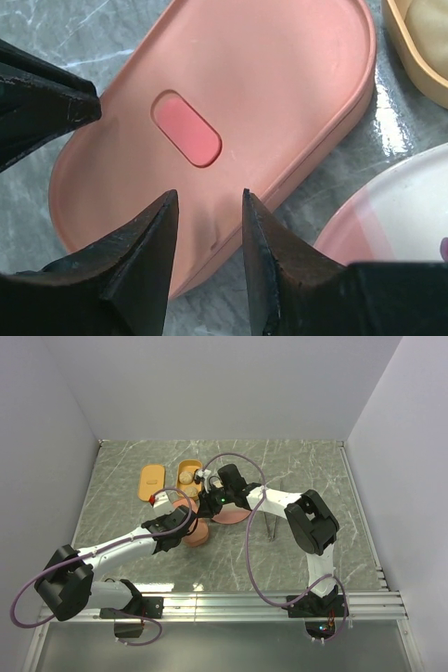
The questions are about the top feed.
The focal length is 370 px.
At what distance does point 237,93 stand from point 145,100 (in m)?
0.05

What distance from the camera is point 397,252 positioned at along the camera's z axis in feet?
0.57

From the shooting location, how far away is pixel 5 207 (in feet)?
0.97

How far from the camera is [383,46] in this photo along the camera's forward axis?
7.46 inches

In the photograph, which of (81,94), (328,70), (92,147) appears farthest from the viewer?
(92,147)

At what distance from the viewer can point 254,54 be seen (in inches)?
6.50

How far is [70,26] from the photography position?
0.28 m

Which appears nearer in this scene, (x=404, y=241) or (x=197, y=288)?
(x=404, y=241)

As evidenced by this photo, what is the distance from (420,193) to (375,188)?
2.0 cm

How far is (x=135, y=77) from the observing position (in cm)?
19.0

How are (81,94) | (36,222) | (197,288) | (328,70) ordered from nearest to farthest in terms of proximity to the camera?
(328,70) → (81,94) → (197,288) → (36,222)

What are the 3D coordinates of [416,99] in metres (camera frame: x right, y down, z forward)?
(0.097, -0.035, 0.182)

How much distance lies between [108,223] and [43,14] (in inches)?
8.08

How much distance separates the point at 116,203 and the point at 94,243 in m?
0.10

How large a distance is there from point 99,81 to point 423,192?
0.726 feet

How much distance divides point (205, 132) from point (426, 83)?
0.325 ft

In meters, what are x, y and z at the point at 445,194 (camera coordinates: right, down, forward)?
(0.102, 0.012, 0.168)

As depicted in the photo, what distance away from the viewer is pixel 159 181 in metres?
0.18

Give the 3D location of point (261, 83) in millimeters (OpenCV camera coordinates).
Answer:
(17, -38, 163)

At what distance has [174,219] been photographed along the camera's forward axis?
145mm

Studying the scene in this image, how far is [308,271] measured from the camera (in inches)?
2.83

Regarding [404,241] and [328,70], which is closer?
[328,70]

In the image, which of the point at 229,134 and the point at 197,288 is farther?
the point at 197,288
